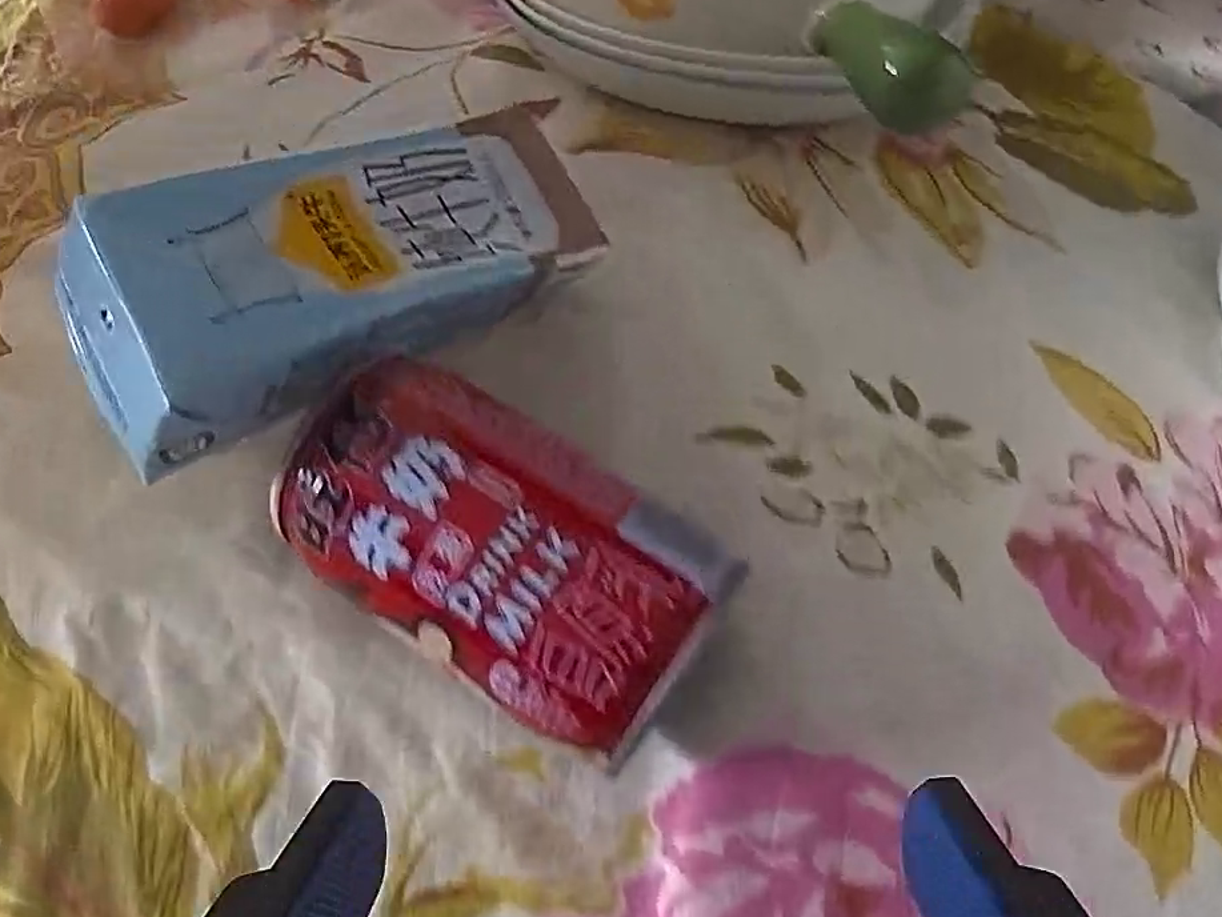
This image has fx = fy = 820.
At which pixel can you see a can, and how far away, in mm? (509,571), 137 mm
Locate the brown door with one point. Brown door not visible.
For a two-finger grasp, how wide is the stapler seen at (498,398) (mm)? Not visible.
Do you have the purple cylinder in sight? No.
